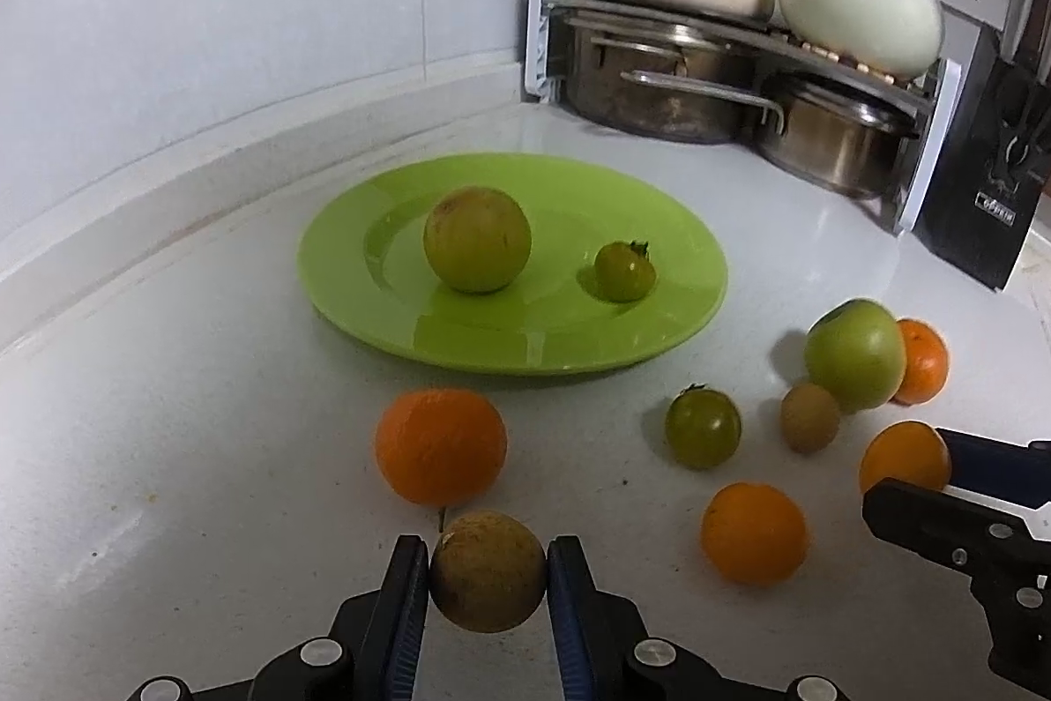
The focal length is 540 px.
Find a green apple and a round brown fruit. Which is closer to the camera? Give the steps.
Green apple: at (853, 346), depth: about 18.5 cm
Round brown fruit: at (490, 564), depth: about 11.1 cm
Comparison: 11.1 < 18.5
Closer to the camera: round brown fruit
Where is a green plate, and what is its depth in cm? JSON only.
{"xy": [368, 278], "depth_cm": 24.8}
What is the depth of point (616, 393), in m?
0.216
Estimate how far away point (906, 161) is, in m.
0.349
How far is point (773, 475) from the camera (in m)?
0.187
